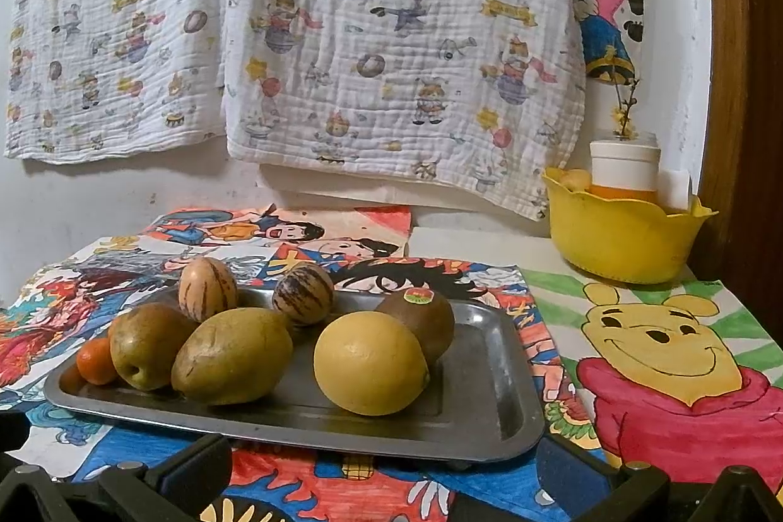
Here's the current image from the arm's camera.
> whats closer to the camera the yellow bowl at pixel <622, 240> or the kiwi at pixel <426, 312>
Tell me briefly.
Should be the kiwi.
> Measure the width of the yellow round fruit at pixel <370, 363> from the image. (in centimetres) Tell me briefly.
That'd be about 6.0 cm.
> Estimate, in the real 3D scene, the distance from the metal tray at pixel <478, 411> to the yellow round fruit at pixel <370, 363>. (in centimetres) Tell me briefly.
It's about 7.4 cm.
